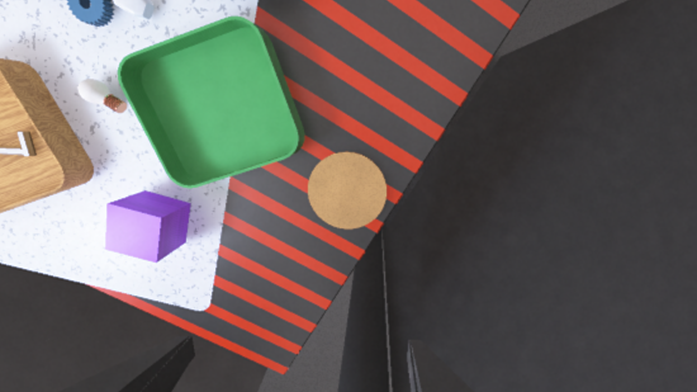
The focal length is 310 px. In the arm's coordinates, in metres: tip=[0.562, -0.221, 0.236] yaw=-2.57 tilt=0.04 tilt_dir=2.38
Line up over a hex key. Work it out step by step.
Hex key: pixel (9, 150)
Where the gripper would land: (344, 209)
Gap right in the picture: about -0.356 m
Gap up in the picture: about 0.062 m
Picture right, in the arm's axes = (cos(yaw), sin(yaw)) = (cos(-2.57), sin(-2.57)) = (-0.841, -0.541)
Picture up, in the arm's axes = (-sin(yaw), cos(yaw)) = (0.541, -0.841)
Move = gap right * picture right + gap up * picture up = -0.356 * (-0.841, -0.541) + 0.062 * (0.541, -0.841) = (0.333, 0.140) m
Goal = tip + move = (0.562, -0.221) + (0.333, 0.140) = (0.895, -0.081) m
Length of the move = sqrt(0.333^2 + 0.140^2) = 0.361 m
Lined up already (within 0.02 m)? 0.361 >= 0.02, so no
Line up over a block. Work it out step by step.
Block: pixel (146, 226)
Where the gripper would land: (344, 209)
Gap right in the picture: about -0.195 m
Gap up in the picture: about -0.006 m
Picture right, in the arm's axes = (cos(yaw), sin(yaw)) = (cos(-2.57), sin(-2.57)) = (-0.841, -0.541)
Picture up, in the arm's axes = (-sin(yaw), cos(yaw)) = (0.541, -0.841)
Move = gap right * picture right + gap up * picture up = -0.195 * (-0.841, -0.541) + (-0.006) * (0.541, -0.841) = (0.161, 0.111) m
Goal = tip + move = (0.562, -0.221) + (0.161, 0.111) = (0.723, -0.110) m
Length of the move = sqrt(0.161^2 + 0.111^2) = 0.196 m
Lined up already (within 0.02 m)? 0.196 >= 0.02, so no
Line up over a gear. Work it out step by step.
Gear: pixel (83, 0)
Where the gripper would land: (344, 209)
Gap right in the picture: about -0.244 m
Gap up in the picture: about 0.203 m
Picture right, in the arm's axes = (cos(yaw), sin(yaw)) = (cos(-2.57), sin(-2.57)) = (-0.841, -0.541)
Picture up, in the arm's axes = (-sin(yaw), cos(yaw)) = (0.541, -0.841)
Move = gap right * picture right + gap up * picture up = -0.244 * (-0.841, -0.541) + 0.203 * (0.541, -0.841) = (0.315, -0.039) m
Goal = tip + move = (0.562, -0.221) + (0.315, -0.039) = (0.877, -0.260) m
Length of the move = sqrt(0.315^2 + (-0.039)^2) = 0.317 m
Lined up already (within 0.02 m)? 0.317 >= 0.02, so no
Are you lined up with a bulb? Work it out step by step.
Bulb: pixel (100, 95)
Where the gripper would land: (344, 209)
Gap right in the picture: about -0.238 m
Gap up in the picture: about 0.118 m
Picture right, in the arm's axes = (cos(yaw), sin(yaw)) = (cos(-2.57), sin(-2.57)) = (-0.841, -0.541)
Picture up, in the arm's axes = (-sin(yaw), cos(yaw)) = (0.541, -0.841)
Move = gap right * picture right + gap up * picture up = -0.238 * (-0.841, -0.541) + 0.118 * (0.541, -0.841) = (0.264, 0.030) m
Goal = tip + move = (0.562, -0.221) + (0.264, 0.030) = (0.826, -0.191) m
Length of the move = sqrt(0.264^2 + 0.030^2) = 0.266 m
Lined up (within 0.02 m)? 0.266 >= 0.02, so no
